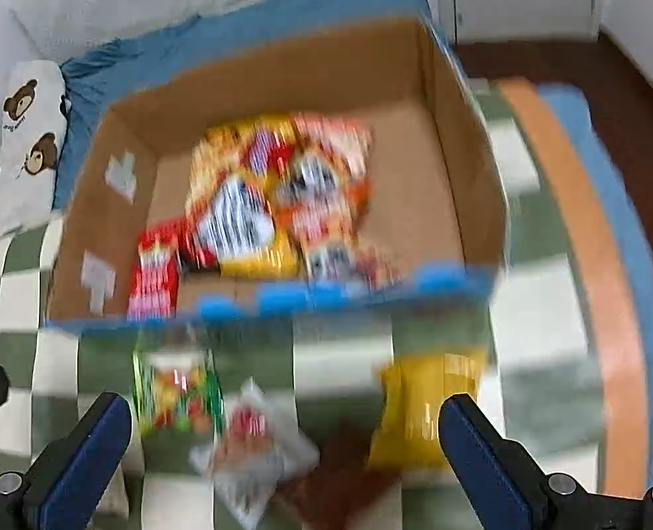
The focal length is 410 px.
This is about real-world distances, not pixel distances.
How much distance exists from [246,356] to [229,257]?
0.284 feet

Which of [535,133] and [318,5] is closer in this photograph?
[535,133]

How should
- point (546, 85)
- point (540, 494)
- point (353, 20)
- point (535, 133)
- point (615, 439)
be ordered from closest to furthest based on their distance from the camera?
point (540, 494), point (615, 439), point (535, 133), point (353, 20), point (546, 85)

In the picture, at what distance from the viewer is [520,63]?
1498mm

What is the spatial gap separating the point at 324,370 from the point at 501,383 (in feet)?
0.437

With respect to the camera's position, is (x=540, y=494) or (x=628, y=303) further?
(x=628, y=303)

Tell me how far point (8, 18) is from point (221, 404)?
182.5cm

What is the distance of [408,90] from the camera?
0.372 m

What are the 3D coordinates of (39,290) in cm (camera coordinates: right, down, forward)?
(-33.0, 2.6, 38.7)

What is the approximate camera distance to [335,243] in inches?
11.61

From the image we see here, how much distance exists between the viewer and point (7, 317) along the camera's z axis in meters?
0.380

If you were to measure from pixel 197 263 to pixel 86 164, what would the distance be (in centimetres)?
15.1

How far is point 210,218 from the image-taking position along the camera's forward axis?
1.138 feet

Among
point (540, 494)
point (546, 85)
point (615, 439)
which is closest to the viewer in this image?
point (540, 494)

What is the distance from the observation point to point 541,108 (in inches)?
13.70

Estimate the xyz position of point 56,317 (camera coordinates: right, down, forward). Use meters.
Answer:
(-0.218, 0.041, 0.278)

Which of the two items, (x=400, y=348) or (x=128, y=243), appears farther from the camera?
(x=128, y=243)

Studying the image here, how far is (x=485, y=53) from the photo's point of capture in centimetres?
155.4

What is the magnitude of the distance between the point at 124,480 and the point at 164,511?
51 mm

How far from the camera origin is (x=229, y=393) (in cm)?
31.6

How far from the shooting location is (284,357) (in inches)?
12.38

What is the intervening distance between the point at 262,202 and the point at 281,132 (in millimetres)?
79

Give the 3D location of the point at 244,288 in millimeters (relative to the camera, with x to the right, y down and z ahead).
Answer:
(-70, 20, 348)
